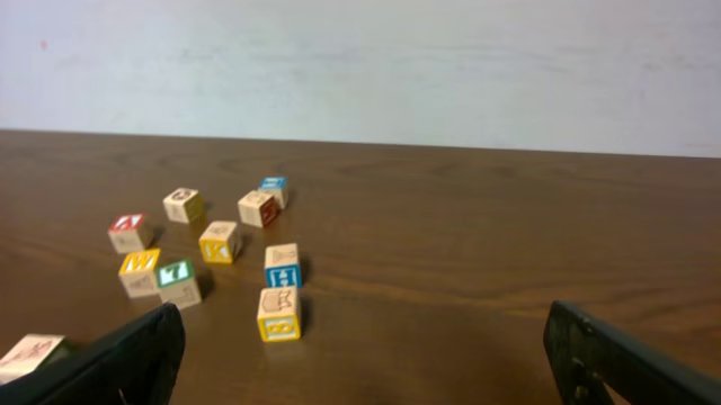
Q: Sweeping across the picture rightward, which of the yellow block at pixel 139,266 or the blue-marked white block at pixel 283,267 gets touched first?
A: The yellow block
Q: From the camera's point of view, which way should the gripper move to get away from the yellow block at pixel 139,266, left or right?
A: Right
Q: Would telling the robot to swing its gripper rightward in the camera frame send it toward it or away from it, with respect to the blue-marked white block at pixel 283,267?
A: Away from it
